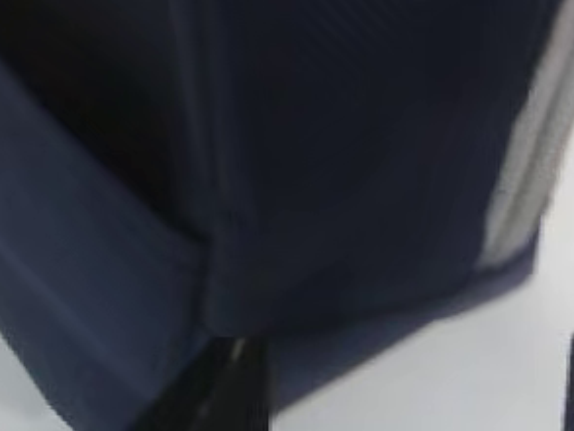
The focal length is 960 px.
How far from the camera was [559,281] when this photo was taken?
321 millimetres

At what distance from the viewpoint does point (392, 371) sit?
0.306 meters

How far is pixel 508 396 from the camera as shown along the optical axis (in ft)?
1.014

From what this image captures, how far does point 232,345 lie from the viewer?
4.44 inches
